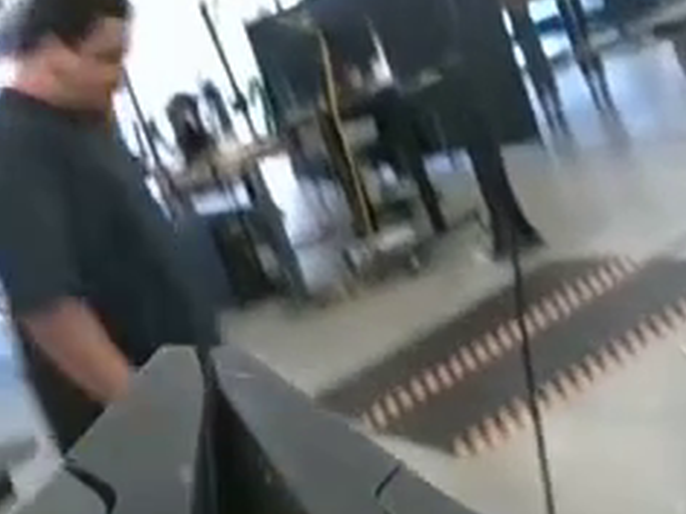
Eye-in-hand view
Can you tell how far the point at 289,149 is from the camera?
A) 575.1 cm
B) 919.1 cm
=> A)
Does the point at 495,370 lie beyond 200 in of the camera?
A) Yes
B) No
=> B)
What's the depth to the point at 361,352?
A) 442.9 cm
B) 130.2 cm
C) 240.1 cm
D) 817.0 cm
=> A)
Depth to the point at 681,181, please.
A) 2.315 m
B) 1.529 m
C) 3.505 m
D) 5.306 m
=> D)
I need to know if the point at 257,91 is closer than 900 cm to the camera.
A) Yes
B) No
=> A)
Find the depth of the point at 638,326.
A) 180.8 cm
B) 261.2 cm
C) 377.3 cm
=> C)
